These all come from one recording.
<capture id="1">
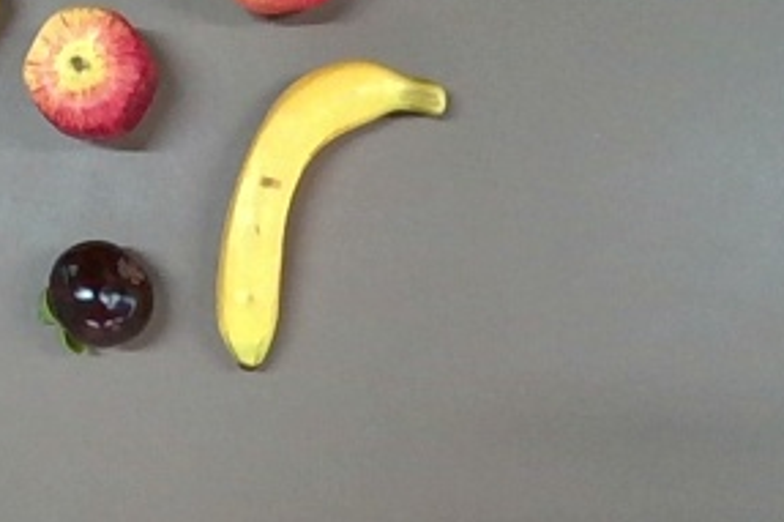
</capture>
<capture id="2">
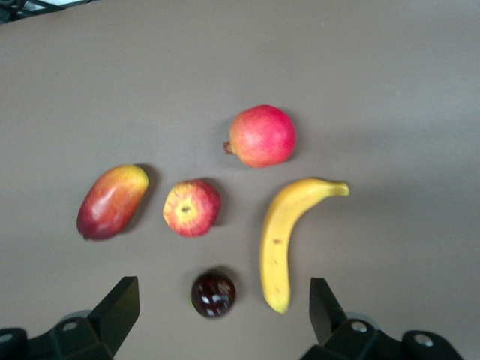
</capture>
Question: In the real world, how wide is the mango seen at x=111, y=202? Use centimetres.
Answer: 6.2 cm

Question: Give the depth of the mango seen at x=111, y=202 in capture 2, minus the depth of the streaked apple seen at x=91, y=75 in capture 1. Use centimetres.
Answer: -19.1 cm

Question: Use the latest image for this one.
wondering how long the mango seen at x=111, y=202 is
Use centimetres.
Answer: 11.7 cm

